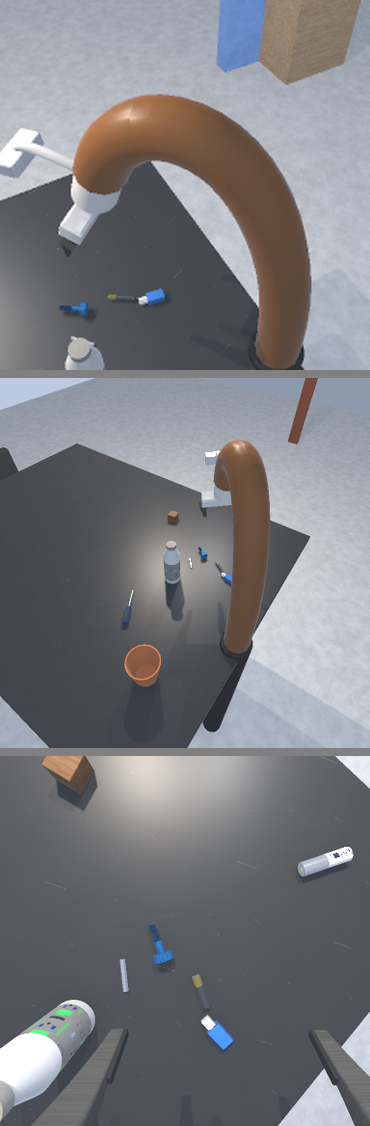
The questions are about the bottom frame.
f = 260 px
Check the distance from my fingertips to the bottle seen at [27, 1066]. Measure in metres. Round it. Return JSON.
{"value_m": 0.17}
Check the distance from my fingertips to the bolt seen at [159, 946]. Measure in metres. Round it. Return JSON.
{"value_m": 0.19}
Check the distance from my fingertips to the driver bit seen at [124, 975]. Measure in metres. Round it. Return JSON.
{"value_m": 0.22}
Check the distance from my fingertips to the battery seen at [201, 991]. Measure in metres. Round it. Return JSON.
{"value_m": 0.19}
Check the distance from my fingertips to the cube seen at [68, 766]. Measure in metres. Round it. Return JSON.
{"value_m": 0.31}
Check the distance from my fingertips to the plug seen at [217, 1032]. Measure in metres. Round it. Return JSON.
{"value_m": 0.21}
